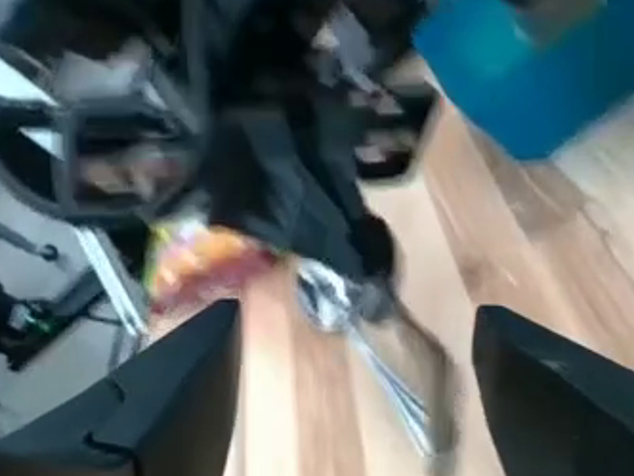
In the image from the wrist camera, what shift lines the gripper up on the utensil at [382, 366]?
a) right: 1in and down: 6in
b) left: 1in and down: 6in
c) left: 1in and up: 6in
d) right: 1in and up: 6in
Answer: a)
Please estimate how far the utensil at [382, 366] lies ahead of the gripper tips along its pointing axis.
a) 2in
b) 9in
c) 1in
d) 4in
Answer: b)
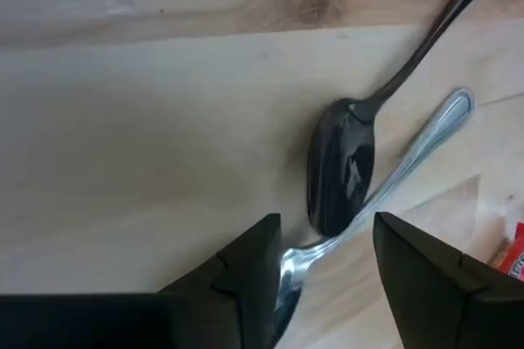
Please estimate how far the silver spoon at [412, 151] lies ahead of the gripper tips along its pointing axis.
a) 1in
b) 2in
Answer: b)
